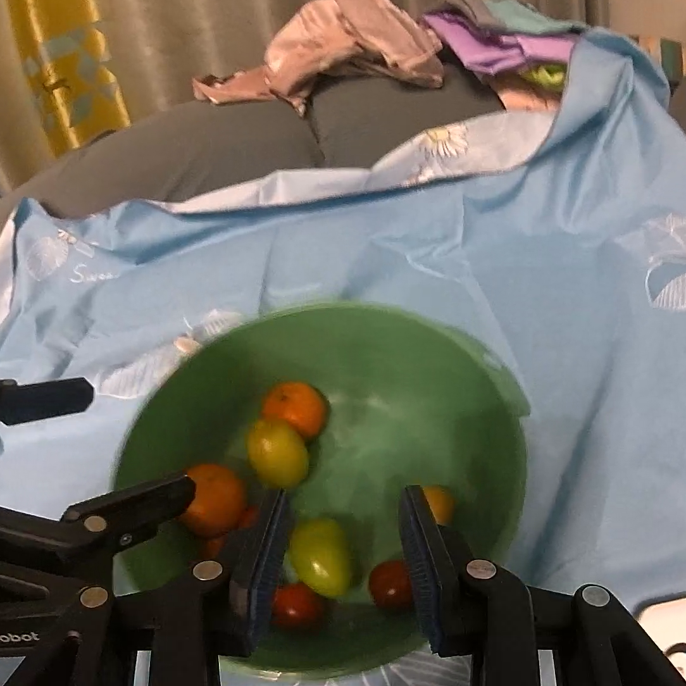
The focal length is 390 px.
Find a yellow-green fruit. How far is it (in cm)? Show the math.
Position in the image: (278, 452)
Endpoints: (250, 427), (303, 480)
Size in pixels = √((303 − 250)² + (480 − 427)²) = 75 px
True size ≈ 4.7 cm
Depth = focal length × true size ÷ size in pixels = 390 × 4.7 ÷ 75 = 24.4 cm
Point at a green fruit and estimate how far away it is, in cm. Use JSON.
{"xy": [321, 558], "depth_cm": 18.3}
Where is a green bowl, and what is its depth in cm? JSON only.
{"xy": [476, 400], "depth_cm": 19.6}
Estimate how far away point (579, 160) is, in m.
0.37
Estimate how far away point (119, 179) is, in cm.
43.8
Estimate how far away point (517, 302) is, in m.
0.33
